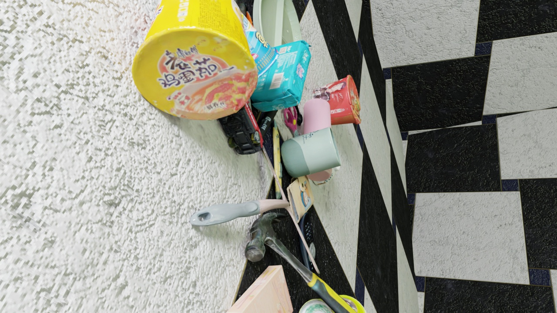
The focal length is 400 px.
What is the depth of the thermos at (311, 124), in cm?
92.8
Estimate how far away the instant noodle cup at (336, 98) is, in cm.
111.6
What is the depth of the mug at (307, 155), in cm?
82.2
